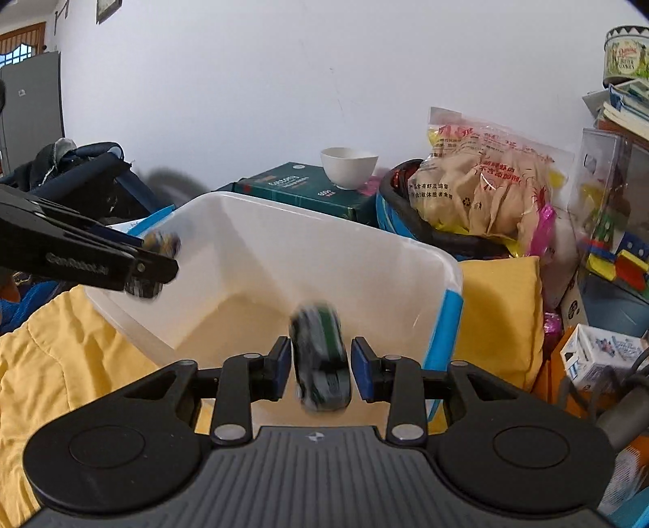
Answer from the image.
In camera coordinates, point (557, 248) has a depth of 14.4 inches.
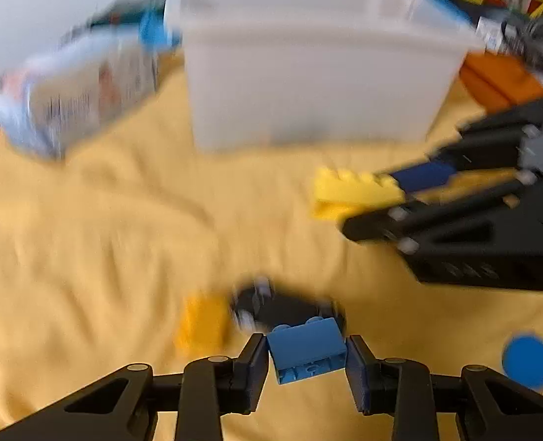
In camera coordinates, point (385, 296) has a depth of 8.8 inches.
